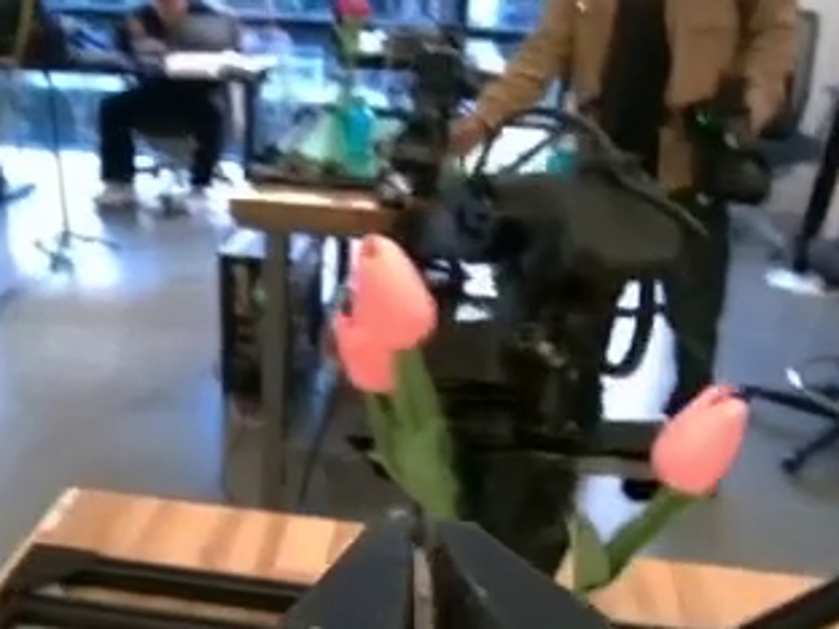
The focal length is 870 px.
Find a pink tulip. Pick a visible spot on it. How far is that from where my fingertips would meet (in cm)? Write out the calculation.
Where the fingertips would meet: pixel (420, 563), depth ≈ 11.0 cm
Pink tulip: pixel (697, 442), depth ≈ 39.7 cm
Ahead = object depth − fingertip depth = 39.7 − 11.0 = 28.7 cm
Right of the fingertips ≈ 15.3 cm
Down from the fingertips ≈ -0.5 cm
Straight-line distance = √(ahead² + right² + down²) = √(28.7² + 15.3² + (-0.5)²) = 32.5 cm
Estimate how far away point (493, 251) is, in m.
0.472
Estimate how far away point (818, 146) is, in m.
3.720
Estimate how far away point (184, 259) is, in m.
3.839
